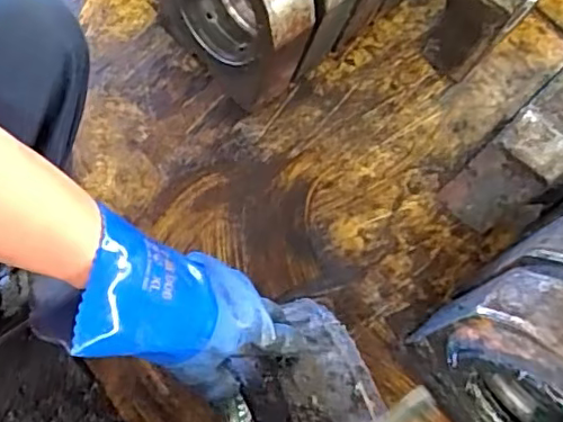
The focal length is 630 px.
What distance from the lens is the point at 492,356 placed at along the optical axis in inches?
26.78

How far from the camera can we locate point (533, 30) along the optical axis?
42.61 inches

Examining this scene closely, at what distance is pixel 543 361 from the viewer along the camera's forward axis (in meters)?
0.645

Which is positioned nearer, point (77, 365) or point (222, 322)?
point (222, 322)

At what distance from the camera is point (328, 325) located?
60.7 cm

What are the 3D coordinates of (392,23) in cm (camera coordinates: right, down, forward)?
(17.7, -31.0, 104.2)

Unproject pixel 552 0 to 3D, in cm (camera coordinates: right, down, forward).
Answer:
(45.4, -36.3, 112.1)

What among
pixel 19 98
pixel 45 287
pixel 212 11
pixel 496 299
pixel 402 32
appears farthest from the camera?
pixel 402 32

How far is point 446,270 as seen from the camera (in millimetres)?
896

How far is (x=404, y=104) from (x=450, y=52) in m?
0.101

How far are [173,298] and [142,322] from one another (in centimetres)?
3.0

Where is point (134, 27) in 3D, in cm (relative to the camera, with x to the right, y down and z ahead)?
(-22.7, -28.4, 93.6)

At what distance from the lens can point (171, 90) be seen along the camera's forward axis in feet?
2.979

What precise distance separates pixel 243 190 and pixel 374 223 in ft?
0.601

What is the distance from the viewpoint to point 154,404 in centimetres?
74.7

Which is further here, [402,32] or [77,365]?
[402,32]

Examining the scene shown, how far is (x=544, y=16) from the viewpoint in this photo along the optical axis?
3.594 feet

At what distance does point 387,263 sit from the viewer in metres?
0.881

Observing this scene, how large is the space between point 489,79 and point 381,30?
182 mm

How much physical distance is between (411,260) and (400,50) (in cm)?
34.9

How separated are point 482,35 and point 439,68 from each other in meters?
0.086

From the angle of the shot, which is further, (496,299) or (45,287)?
(496,299)

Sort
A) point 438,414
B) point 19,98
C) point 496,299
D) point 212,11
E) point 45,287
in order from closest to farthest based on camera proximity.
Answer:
point 19,98 → point 45,287 → point 496,299 → point 438,414 → point 212,11
